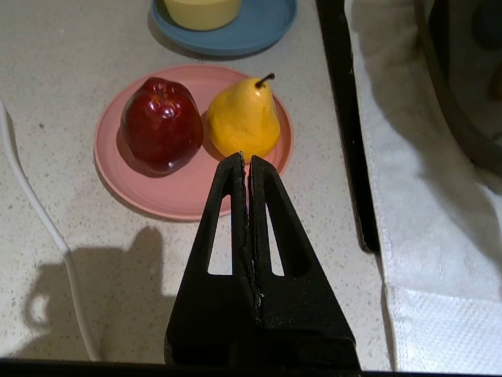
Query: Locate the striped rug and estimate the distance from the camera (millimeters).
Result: Can't see any striped rug
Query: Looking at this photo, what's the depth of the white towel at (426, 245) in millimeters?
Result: 313
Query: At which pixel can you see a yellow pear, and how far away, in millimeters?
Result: (243, 119), 313 mm
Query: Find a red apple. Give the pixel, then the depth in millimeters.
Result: (161, 125), 299 mm
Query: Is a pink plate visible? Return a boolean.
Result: True
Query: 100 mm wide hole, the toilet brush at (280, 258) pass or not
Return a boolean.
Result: No toilet brush in view
